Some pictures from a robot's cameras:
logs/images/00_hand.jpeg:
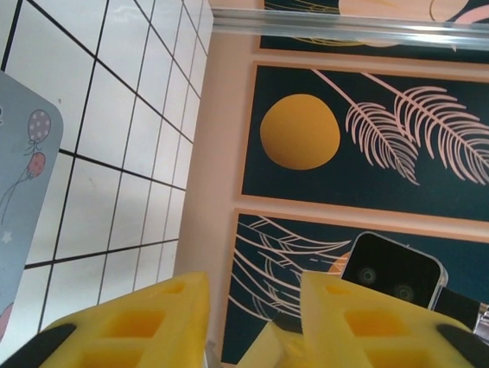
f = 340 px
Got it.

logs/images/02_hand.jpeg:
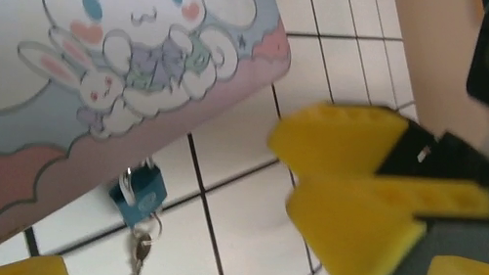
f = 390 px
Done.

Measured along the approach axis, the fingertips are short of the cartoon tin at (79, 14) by 4 cm.
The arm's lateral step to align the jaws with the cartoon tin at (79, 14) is 5 cm to the left.
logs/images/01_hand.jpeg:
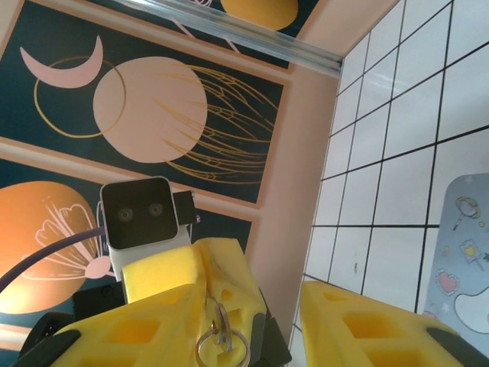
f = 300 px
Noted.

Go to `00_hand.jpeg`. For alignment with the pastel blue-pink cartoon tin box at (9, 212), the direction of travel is left.
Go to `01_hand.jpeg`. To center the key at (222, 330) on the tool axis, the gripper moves 1 cm to the left and 2 cm down.
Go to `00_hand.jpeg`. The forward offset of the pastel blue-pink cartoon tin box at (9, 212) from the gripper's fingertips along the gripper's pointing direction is 6 cm.
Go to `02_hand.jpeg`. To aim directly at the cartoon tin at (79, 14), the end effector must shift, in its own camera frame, up.
